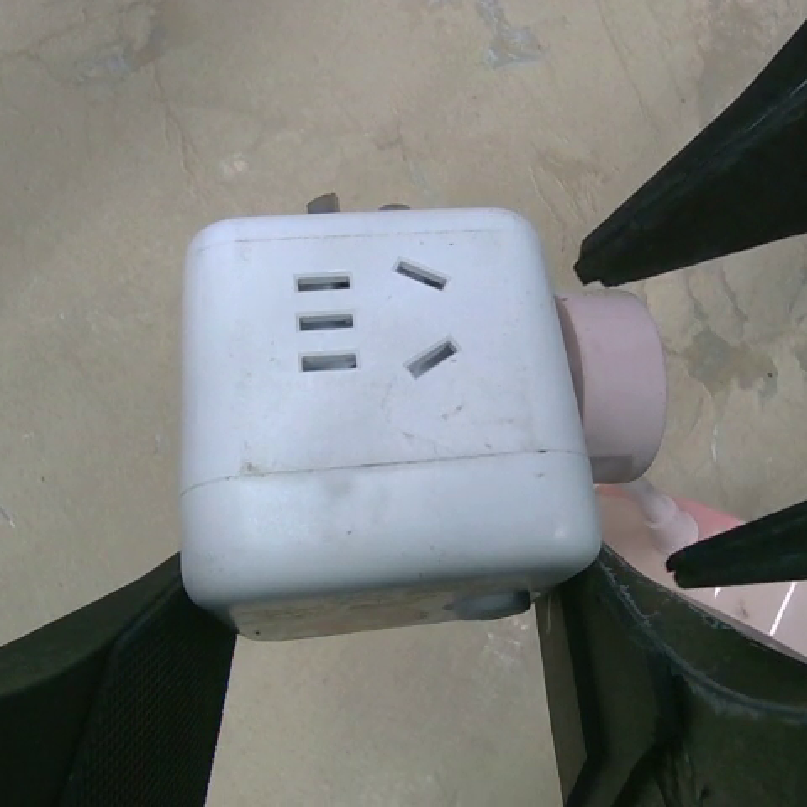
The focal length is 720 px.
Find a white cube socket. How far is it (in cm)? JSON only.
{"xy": [387, 488], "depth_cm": 9.4}
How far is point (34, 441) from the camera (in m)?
0.259
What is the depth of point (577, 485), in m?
0.098
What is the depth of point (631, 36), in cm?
34.3
